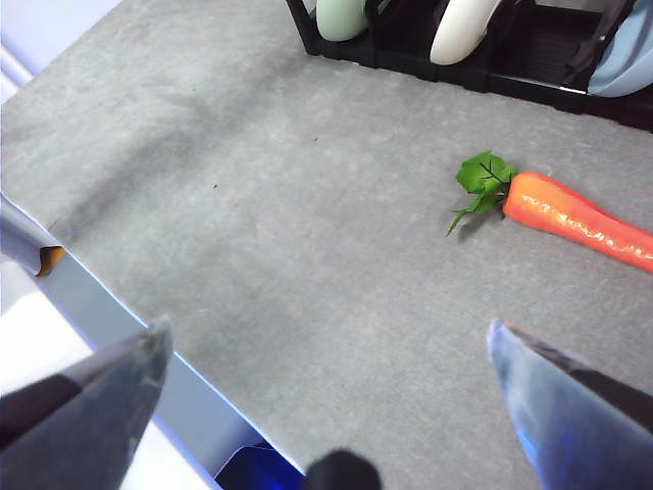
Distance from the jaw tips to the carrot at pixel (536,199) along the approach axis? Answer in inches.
Roughly 8.8 in.
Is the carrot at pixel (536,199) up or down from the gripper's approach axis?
Down.
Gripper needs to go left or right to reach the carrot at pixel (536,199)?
Right.
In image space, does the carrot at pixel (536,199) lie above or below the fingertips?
Above.
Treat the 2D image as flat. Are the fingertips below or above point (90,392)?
Above.
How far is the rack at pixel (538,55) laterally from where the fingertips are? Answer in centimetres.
20.7 cm to the right.
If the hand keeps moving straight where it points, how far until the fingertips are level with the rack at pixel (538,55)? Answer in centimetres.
Roughly 39.0 cm.
